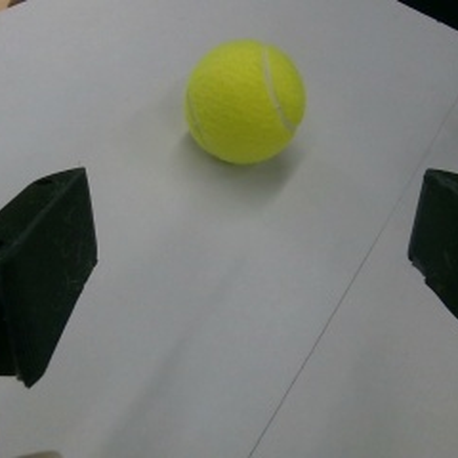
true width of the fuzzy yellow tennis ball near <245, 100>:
6.2 cm
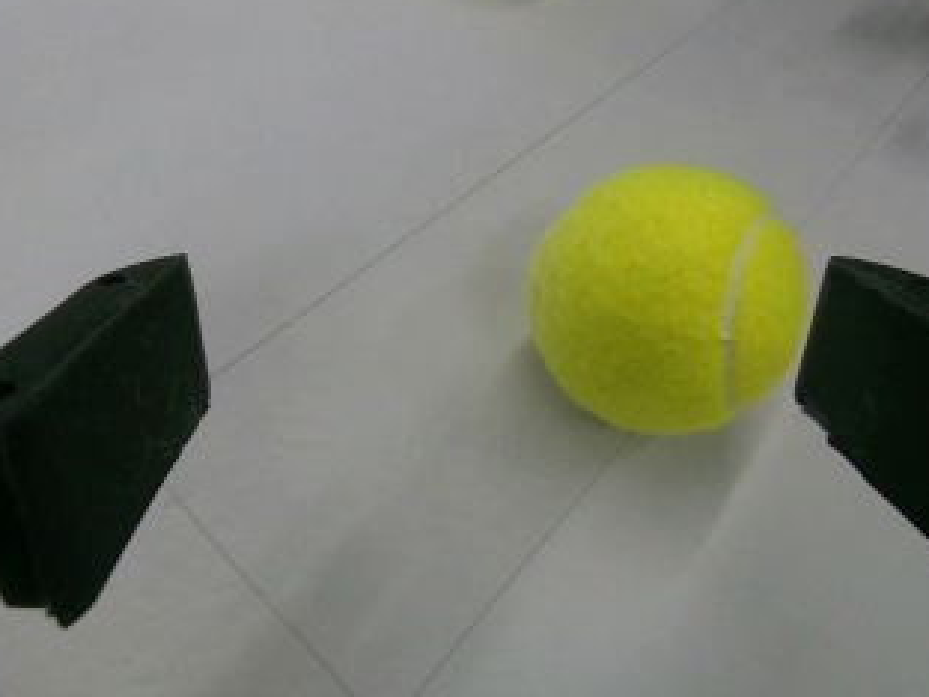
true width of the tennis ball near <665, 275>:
6.1 cm
